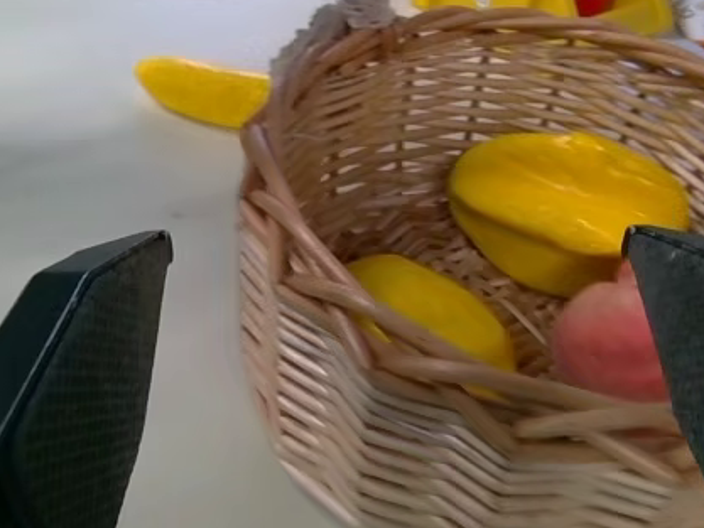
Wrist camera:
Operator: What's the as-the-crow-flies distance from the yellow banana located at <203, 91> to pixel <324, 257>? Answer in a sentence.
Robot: I get 8.9 inches.
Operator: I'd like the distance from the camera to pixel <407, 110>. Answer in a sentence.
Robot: I'd say 11.3 inches.
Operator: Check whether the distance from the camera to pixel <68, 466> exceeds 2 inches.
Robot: yes
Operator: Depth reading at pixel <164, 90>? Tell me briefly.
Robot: Maybe 14.2 inches.
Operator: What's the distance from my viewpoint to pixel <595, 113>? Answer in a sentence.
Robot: It's 11.1 inches away.
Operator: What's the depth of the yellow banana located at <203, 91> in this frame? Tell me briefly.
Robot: Roughly 14.0 inches.
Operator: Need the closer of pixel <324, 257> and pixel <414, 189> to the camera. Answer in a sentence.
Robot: The closer one is pixel <324, 257>.
